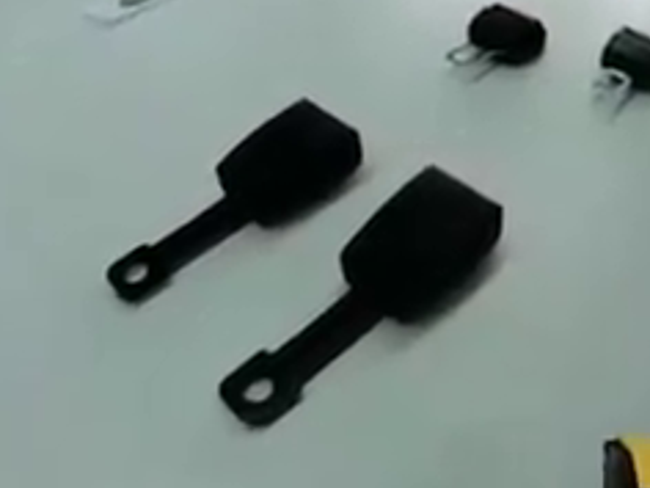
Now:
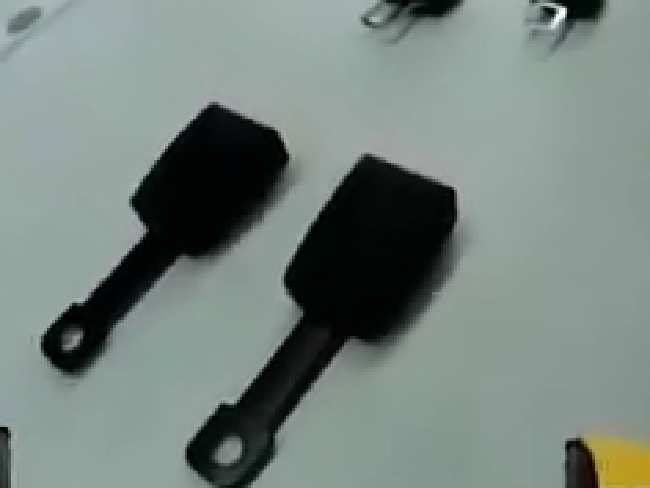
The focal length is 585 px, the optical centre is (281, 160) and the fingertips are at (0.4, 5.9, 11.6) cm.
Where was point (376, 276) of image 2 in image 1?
[421, 269]
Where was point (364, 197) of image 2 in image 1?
[423, 200]
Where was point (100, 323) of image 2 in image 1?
[166, 265]
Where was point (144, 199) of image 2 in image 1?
[227, 168]
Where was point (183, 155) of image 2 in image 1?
[269, 138]
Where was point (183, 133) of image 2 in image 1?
[272, 119]
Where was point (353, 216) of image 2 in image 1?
[410, 214]
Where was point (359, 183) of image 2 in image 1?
[421, 187]
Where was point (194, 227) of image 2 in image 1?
[267, 200]
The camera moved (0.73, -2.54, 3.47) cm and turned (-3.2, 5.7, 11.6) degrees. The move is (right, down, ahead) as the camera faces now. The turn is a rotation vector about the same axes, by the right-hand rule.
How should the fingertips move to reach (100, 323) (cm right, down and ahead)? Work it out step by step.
In image 1: (166, 265)
Lens distortion: too large to triangulate
Depth by eye ≈ 26.4 cm
Right of the camera ≈ -8.7 cm
Down from the camera ≈ 7.8 cm
Offset = (right, down, depth) − fingertips = (-8.7, 7.8, 26.4) − (0.4, 5.9, 11.6) = (-9.1, 1.9, 14.8) cm
Between the fingers? no
